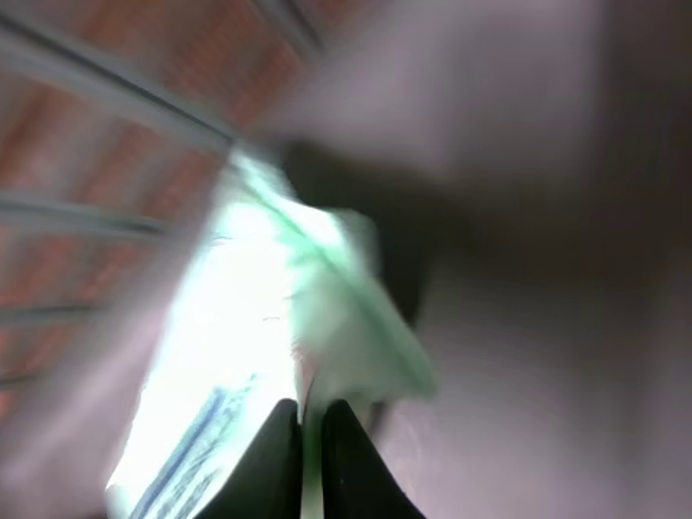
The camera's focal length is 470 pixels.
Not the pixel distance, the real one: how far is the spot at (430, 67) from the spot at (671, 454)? 10.7 cm
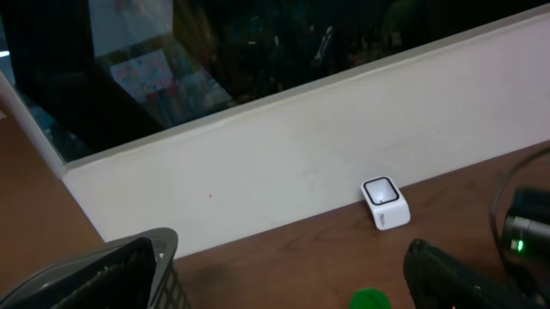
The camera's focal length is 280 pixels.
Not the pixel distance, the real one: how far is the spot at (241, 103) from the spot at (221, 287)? 47.3 cm
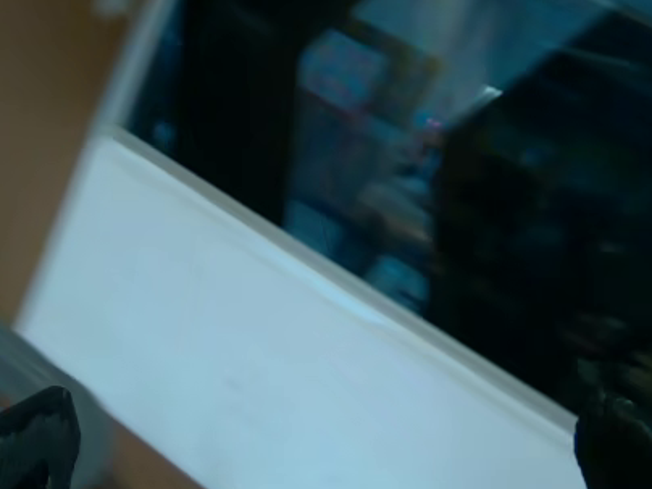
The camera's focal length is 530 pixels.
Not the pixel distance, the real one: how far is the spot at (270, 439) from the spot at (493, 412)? 29.4 cm
